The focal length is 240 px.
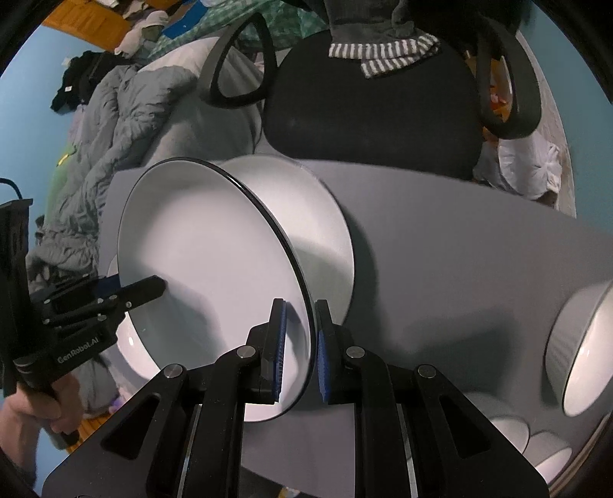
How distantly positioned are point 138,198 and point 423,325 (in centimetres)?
22.7

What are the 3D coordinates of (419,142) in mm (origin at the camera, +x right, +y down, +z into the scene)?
(216, -187, 348)

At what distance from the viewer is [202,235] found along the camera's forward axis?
145mm

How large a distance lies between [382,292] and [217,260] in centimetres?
11.9

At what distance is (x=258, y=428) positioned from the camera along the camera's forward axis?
203 millimetres

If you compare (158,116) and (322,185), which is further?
(158,116)

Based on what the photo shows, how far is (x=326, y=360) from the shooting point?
0.253 feet

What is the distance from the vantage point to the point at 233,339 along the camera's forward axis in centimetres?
14.9

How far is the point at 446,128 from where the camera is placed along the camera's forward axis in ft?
1.059

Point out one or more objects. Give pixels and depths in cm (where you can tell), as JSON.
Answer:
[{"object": "black office chair", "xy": [371, 114], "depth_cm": 37.9}, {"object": "table", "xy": [459, 261], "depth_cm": 14.4}, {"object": "white bowl", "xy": [582, 344]}]

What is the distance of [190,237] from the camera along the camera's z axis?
150 mm

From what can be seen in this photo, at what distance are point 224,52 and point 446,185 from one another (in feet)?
1.521

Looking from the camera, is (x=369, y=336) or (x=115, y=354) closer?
(x=369, y=336)

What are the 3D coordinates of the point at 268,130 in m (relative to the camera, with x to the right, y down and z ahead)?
(-0.062, -0.259, 0.472)

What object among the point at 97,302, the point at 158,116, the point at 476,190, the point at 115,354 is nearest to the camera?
the point at 97,302

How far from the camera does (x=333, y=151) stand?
42.2cm

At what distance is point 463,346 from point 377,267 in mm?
98

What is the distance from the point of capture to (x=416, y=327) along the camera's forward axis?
0.506 ft
